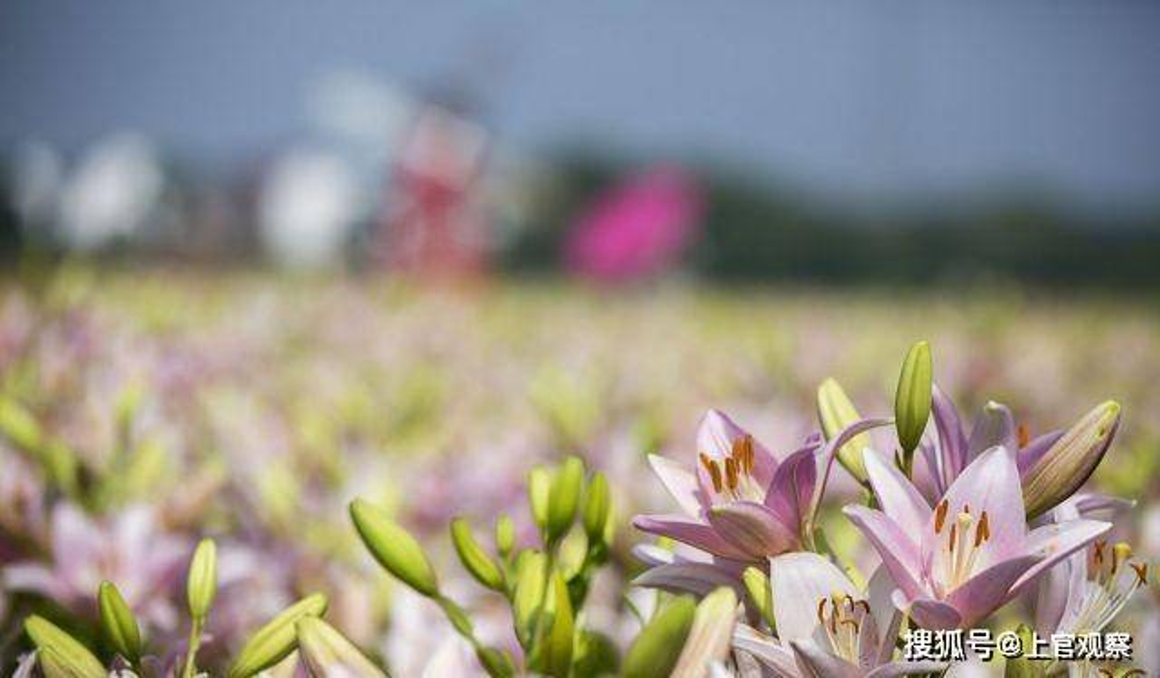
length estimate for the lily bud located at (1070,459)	8.1 centimetres.
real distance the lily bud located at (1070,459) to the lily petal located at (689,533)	22.3 centimetres.
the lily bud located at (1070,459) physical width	2.7 centimetres.
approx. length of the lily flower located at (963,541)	14.4 centimetres.
